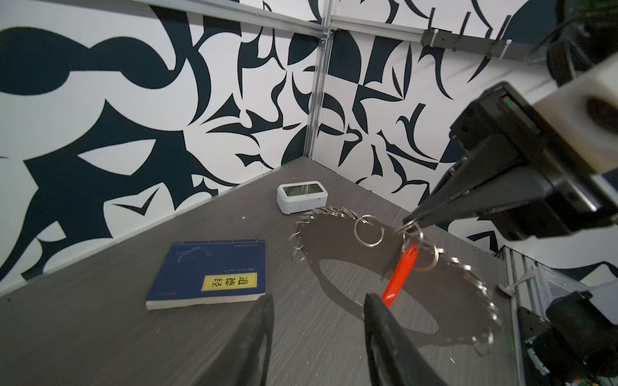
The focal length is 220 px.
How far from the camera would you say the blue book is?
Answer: About 40.5 cm.
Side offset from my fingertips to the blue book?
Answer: 19.5 cm to the left.
